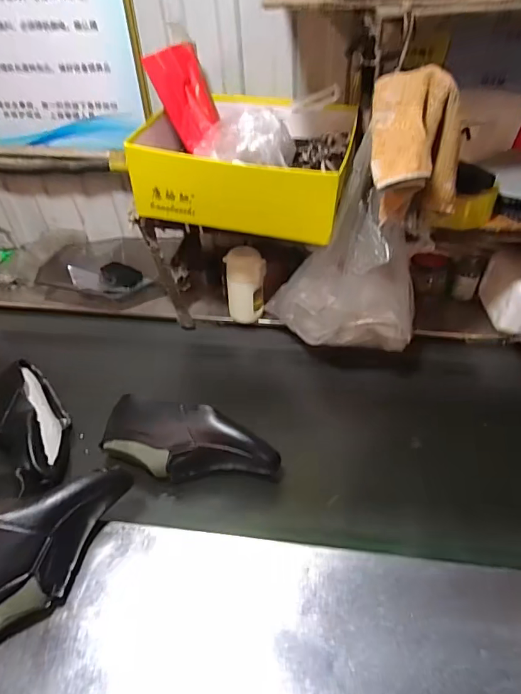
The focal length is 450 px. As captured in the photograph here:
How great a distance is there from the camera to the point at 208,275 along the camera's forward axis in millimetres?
1040

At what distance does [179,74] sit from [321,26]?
0.901ft

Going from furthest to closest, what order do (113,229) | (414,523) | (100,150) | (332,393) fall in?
(113,229)
(100,150)
(332,393)
(414,523)

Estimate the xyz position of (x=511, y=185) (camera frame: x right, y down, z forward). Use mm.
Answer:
(421, -271, 750)

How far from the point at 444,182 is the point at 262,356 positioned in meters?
0.483

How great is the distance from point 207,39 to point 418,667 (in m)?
1.019

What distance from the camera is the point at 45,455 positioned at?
685 mm

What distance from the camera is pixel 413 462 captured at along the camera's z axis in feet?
2.487

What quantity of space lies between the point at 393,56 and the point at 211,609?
2.405ft

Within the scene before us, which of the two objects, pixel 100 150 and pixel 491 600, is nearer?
pixel 491 600

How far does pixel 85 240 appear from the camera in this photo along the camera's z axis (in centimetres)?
113.9

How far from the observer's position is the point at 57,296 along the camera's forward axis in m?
1.058

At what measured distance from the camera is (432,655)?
1.683 feet

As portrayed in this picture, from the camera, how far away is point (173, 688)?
0.506 m

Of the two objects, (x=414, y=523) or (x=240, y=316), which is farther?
(x=240, y=316)

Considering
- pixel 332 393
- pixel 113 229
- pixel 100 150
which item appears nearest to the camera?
pixel 332 393

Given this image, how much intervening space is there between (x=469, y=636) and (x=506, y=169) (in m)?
0.724

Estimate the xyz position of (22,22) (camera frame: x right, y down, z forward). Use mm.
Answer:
(-445, -607, 836)

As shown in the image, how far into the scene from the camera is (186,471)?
0.694 metres

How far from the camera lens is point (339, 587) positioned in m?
0.564

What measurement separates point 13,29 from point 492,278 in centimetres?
108.1

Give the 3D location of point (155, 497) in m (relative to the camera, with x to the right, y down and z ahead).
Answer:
(-0.162, 0.233, 0.691)
